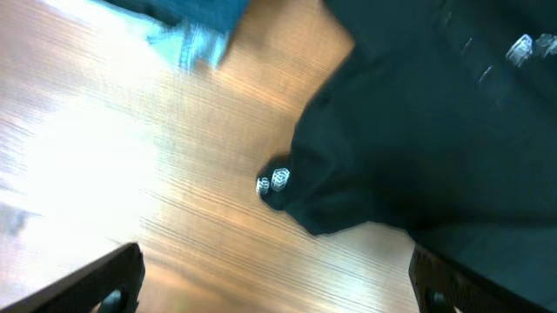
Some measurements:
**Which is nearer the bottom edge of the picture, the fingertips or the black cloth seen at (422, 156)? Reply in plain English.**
The fingertips are nearer the bottom of the picture than the black cloth seen at (422, 156).

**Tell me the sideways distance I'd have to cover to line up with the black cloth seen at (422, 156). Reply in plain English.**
6.7 inches to the right to line up with the black cloth seen at (422, 156).

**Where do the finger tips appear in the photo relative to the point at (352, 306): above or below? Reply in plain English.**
The finger tips appear above the point at (352, 306) in the photo.

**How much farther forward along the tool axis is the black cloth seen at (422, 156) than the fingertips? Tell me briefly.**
8.9 inches from the fingertips.

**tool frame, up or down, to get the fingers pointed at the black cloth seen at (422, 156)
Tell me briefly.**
It's down.

